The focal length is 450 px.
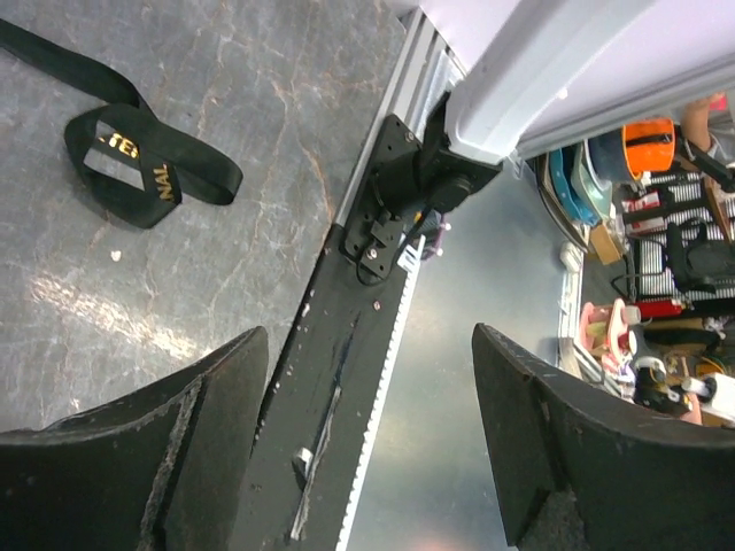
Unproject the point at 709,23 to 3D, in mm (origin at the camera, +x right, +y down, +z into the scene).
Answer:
(420, -319, 559)

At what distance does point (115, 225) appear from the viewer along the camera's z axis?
30.9 cm

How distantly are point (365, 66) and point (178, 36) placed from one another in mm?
228

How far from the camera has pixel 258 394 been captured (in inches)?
5.38

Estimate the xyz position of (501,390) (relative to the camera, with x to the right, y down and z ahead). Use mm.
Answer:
(32, 29, 113)

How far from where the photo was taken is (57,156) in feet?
0.952

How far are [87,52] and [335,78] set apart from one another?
0.804ft

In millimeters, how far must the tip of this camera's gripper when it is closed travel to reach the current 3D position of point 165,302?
231

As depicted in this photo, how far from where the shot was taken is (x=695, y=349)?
385.2 cm

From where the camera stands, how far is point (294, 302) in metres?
0.407

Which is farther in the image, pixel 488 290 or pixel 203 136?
pixel 488 290

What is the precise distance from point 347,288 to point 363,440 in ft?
0.487

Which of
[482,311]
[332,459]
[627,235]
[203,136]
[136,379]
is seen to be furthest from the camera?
[627,235]

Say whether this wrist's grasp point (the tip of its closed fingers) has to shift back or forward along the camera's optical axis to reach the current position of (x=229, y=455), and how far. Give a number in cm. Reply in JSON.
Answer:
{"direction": "back", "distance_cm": 4.2}

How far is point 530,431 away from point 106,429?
0.254 feet

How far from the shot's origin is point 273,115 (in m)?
0.422

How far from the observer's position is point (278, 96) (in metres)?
0.429

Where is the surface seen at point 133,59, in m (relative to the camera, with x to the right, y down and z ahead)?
(-0.181, -0.165, 0.335)

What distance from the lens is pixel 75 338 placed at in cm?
28.2

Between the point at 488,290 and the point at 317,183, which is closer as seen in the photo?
the point at 317,183

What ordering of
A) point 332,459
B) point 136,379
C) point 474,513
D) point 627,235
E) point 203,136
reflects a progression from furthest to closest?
point 627,235
point 474,513
point 332,459
point 203,136
point 136,379

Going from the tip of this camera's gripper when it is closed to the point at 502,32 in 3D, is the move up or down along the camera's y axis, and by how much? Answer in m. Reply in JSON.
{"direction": "up", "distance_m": 0.187}

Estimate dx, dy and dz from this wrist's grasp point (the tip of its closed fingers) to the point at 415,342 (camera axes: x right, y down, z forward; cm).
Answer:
(4.8, 5.6, 36.4)

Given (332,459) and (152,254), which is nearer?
(152,254)

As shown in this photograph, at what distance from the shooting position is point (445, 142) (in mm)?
383

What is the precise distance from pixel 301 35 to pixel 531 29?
271mm

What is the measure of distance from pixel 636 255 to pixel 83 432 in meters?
4.481
